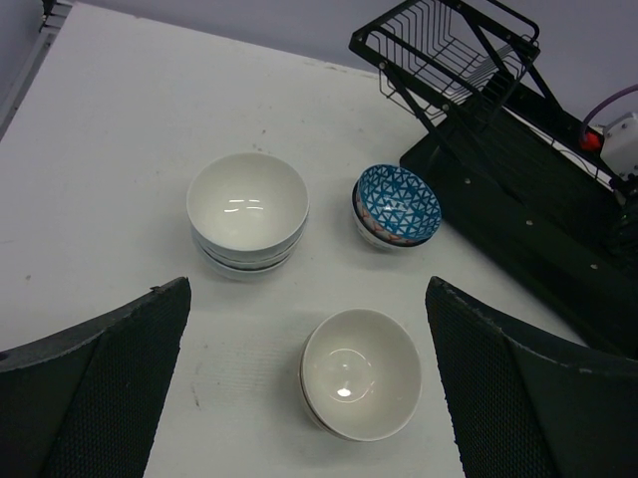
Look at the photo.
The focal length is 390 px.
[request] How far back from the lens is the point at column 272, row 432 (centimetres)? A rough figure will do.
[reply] 38 centimetres
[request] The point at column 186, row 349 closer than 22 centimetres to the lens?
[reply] Nope
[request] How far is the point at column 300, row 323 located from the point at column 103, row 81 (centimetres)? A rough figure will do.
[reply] 44 centimetres
